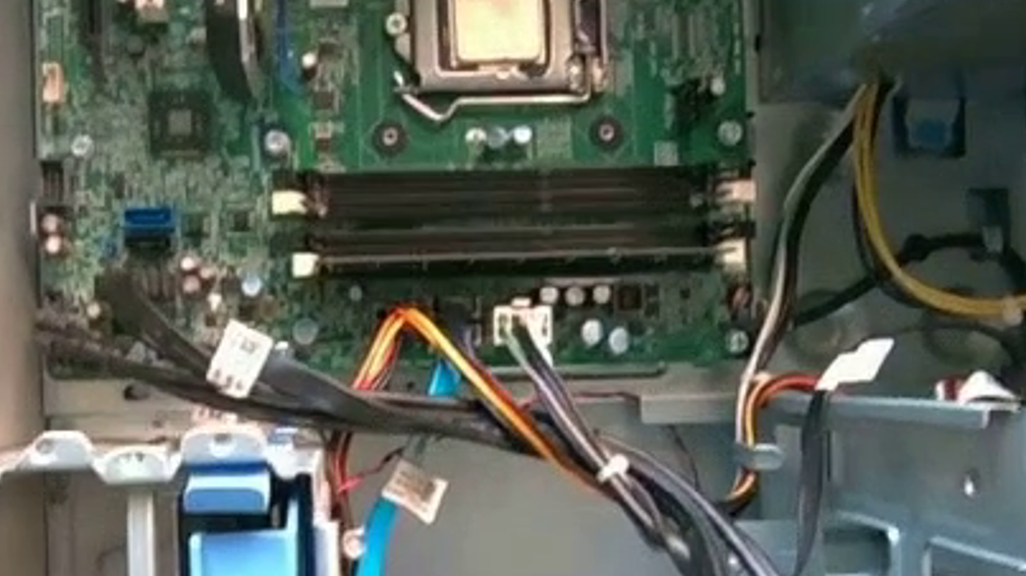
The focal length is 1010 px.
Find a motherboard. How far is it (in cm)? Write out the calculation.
Location: (388, 24)
Endpoints: (39, 66), (744, 66)
Size in the image = 744 − 39 = 705 px
True size ≈ 24.3 cm
Distance = focal length × true size ÷ size in the image = 1010 × 24.3 ÷ 705 = 34.8 cm
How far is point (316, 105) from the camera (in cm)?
34.0
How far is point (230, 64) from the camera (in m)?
0.28
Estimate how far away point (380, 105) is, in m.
0.34
